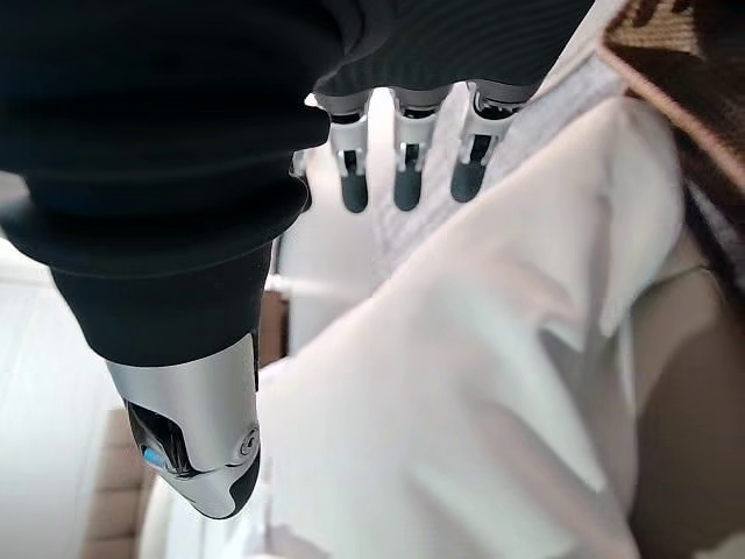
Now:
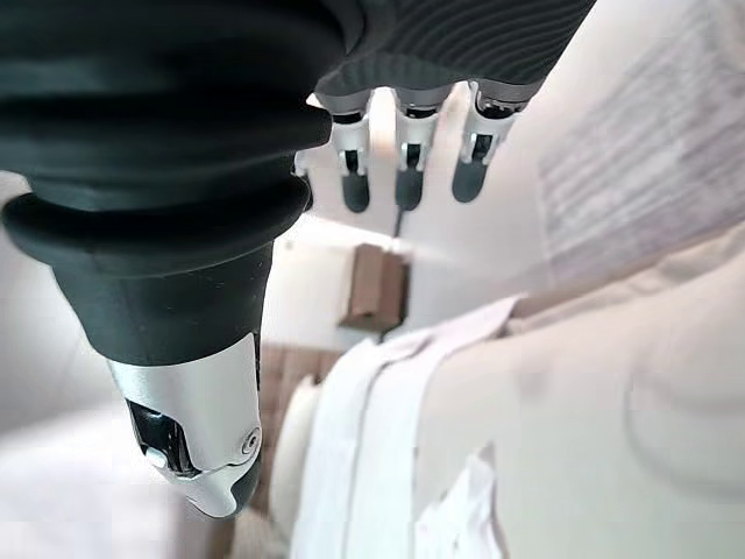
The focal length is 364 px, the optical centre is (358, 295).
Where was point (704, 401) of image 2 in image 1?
[385, 378]
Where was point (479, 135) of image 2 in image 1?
on the gripper
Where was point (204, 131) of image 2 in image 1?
on the gripper
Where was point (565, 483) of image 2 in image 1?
[313, 484]
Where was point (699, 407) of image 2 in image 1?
[381, 384]
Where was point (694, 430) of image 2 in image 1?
[379, 406]
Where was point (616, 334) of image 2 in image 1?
[347, 332]
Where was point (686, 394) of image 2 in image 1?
[374, 375]
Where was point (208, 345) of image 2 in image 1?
on the gripper
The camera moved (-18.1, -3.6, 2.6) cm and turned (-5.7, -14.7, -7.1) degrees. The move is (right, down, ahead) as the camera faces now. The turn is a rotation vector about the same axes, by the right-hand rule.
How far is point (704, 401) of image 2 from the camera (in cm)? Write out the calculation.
Same point in image 1: (385, 378)
Lens distortion: small
With the camera's turn undone = (385, 378) rotated by (5.7, 14.7, 7.1) degrees = (472, 352)
Parallax in x = 472 − 704 = -232 px
Pixels from centre = 472 − 358 = 114 px
Depth = (focal length × move right − pixels from centre × move ahead) / parallax = (364 × (-18.1) − 114 × 2.6) / (-232) = (-6588.4 − 296.4) / (-232) = -6884.8 / (-232) = 29.7 cm
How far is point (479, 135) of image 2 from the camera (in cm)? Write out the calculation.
Same point in image 1: it moves with the camera, so can't triangulate
Depth by eye ≈ 15.2 cm
